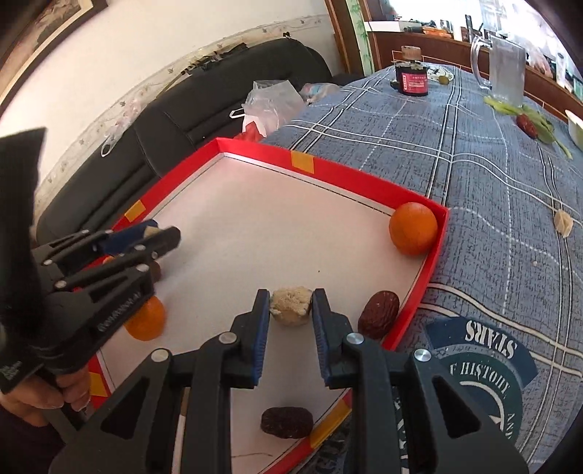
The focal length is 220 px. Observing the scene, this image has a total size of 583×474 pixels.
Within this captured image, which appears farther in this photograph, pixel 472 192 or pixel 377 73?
pixel 377 73

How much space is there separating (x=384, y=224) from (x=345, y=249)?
35 mm

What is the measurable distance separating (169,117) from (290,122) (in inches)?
30.47

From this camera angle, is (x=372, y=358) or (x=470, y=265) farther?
(x=470, y=265)

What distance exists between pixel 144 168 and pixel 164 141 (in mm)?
144

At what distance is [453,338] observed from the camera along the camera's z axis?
0.091 metres

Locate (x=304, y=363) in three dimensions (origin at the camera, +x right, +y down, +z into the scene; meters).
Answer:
(0.008, 0.066, 0.109)

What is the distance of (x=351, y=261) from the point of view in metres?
0.139

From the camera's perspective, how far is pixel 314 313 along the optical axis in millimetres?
105

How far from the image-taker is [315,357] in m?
0.110

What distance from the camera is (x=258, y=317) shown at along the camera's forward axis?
91 mm

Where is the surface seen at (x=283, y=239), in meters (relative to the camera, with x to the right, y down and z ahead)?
(-0.004, -0.001, 0.163)

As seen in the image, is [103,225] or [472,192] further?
[103,225]

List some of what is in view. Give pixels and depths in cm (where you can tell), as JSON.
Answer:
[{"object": "round printed mat", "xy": [485, 372]}, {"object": "dark date", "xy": [287, 422], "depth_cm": 7.9}, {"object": "glass pitcher", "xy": [505, 68]}, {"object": "dark jar", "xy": [413, 78], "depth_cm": 25.0}, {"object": "orange", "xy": [413, 228], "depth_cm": 11.4}, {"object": "red date", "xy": [379, 314], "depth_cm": 10.3}]

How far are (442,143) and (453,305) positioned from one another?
183 mm

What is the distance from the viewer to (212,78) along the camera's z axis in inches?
30.22

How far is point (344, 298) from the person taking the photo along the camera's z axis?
0.126 metres

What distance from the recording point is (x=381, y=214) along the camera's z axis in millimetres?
154
